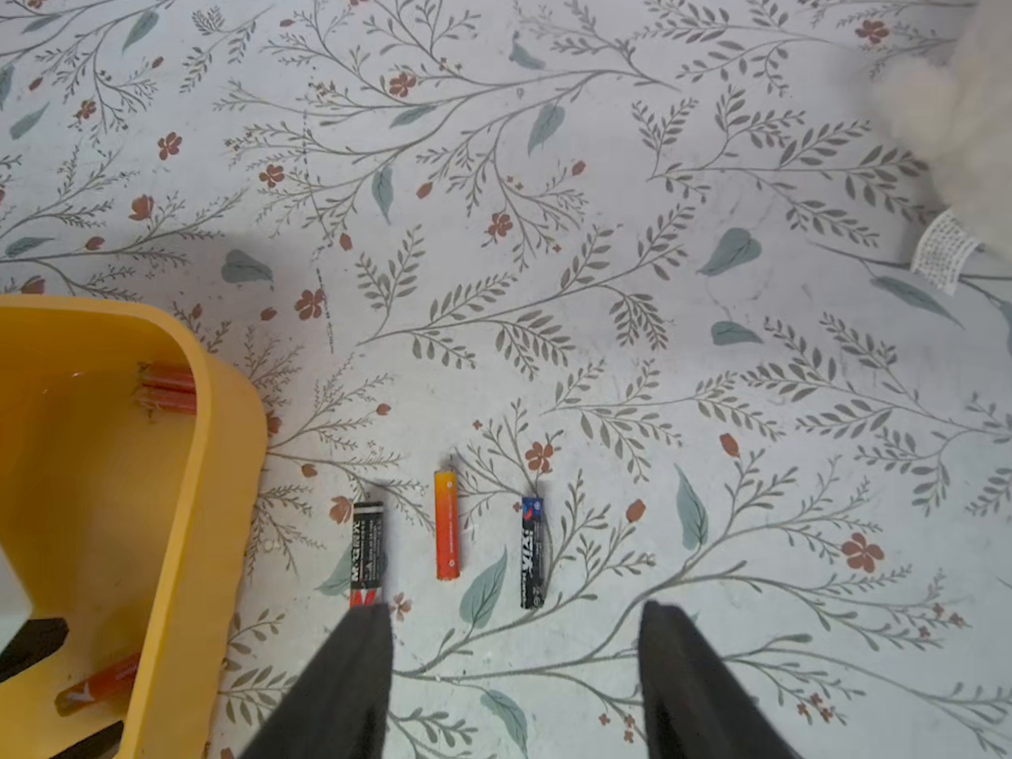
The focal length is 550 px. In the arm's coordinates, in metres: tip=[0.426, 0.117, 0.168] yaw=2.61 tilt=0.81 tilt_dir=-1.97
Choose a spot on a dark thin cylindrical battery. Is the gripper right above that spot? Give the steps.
Dark thin cylindrical battery: at (533, 577)
Going straight down, the gripper lands at: (563, 577)
Offset right in the picture ≈ -0.012 m
Offset up in the picture ≈ 0.000 m
Picture right, in the arm's axes = (cos(yaw), sin(yaw)) = (cos(2.61), sin(2.61)) = (-0.862, 0.507)
Picture up, in the arm's axes = (-sin(yaw), cos(yaw)) = (-0.507, -0.862)
Move = offset right × picture right + offset up × picture up = -0.012 × (-0.862, 0.507) + 0.000 × (-0.507, -0.862) = (0.010, -0.006) m
Target = tip + move = (0.426, 0.117) + (0.010, -0.006) = (0.436, 0.111) m
Length of the move = √(0.010² + (-0.006)²) = 0.012 m
Lined up (within 0.02 m)? 0.012 < 0.02, so yes
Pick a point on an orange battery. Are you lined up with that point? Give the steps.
Orange battery: at (446, 492)
Going straight down, the gripper lands at: (563, 577)
Offset right in the picture ≈ -0.051 m
Offset up in the picture ≈ 0.033 m
Picture right, in the arm's axes = (cos(yaw), sin(yaw)) = (cos(2.61), sin(2.61)) = (-0.862, 0.507)
Picture up, in the arm's axes = (-sin(yaw), cos(yaw)) = (-0.507, -0.862)
Move = offset right × picture right + offset up × picture up = -0.051 × (-0.862, 0.507) + 0.033 × (-0.507, -0.862) = (0.027, -0.054) m
Target = tip + move = (0.426, 0.117) + (0.027, -0.054) = (0.453, 0.063) m
Length of the move = √(0.027² + (-0.054)²) = 0.060 m
Lined up (within 0.02 m)? 0.060 ≥ 0.02, so no
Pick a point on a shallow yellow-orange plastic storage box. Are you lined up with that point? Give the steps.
Shallow yellow-orange plastic storage box: at (0, 434)
Going straight down, the gripper lands at: (563, 577)
Offset right in the picture ≈ -0.281 m
Offset up in the picture ≈ 0.058 m
Picture right, in the arm's axes = (cos(yaw), sin(yaw)) = (cos(2.61), sin(2.61)) = (-0.862, 0.507)
Picture up, in the arm's axes = (-sin(yaw), cos(yaw)) = (-0.507, -0.862)
Move = offset right × picture right + offset up × picture up = -0.281 × (-0.862, 0.507) + 0.058 × (-0.507, -0.862) = (0.213, -0.192) m
Target = tip + move = (0.426, 0.117) + (0.213, -0.192) = (0.639, -0.075) m
Length of the move = √(0.213² + (-0.192)²) = 0.287 m
Lined up (within 0.02 m)? 0.287 ≥ 0.02, so no
